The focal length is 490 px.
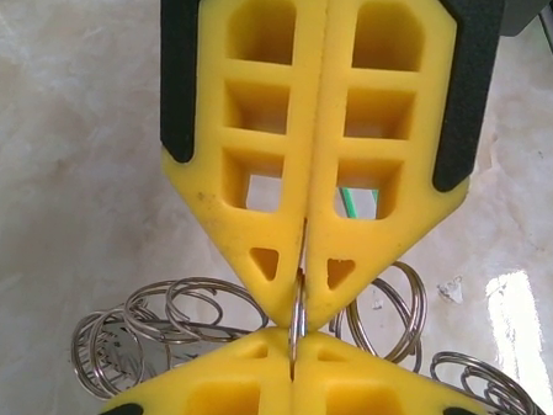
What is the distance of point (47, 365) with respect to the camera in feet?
0.874

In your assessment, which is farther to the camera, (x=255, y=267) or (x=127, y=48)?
(x=127, y=48)

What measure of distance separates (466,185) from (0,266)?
30.1 centimetres

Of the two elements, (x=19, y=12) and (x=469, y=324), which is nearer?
(x=469, y=324)

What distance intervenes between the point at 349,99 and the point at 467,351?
216 millimetres

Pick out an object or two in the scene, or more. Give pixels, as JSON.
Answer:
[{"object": "keyring", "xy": [298, 318]}]

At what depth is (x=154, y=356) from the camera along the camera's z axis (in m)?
0.257

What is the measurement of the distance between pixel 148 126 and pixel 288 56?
0.930ft

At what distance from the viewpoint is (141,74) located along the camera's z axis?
383mm

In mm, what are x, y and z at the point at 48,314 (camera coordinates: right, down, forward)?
(-129, 61, 281)

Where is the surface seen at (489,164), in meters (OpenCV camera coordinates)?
(0.141, -0.028, 0.314)

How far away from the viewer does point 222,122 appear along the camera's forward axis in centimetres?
8.0

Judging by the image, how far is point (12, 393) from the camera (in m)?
0.260

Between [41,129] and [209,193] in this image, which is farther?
[41,129]

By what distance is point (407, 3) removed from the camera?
7.2cm

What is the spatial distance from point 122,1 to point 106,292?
28.4 cm

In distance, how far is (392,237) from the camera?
8.2 cm

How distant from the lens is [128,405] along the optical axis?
0.216 ft
